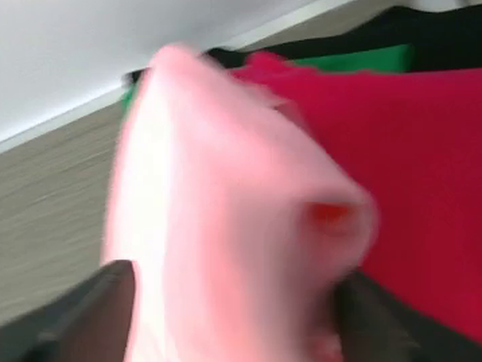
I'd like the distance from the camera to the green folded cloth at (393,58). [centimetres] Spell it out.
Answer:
Twenty-nine centimetres.
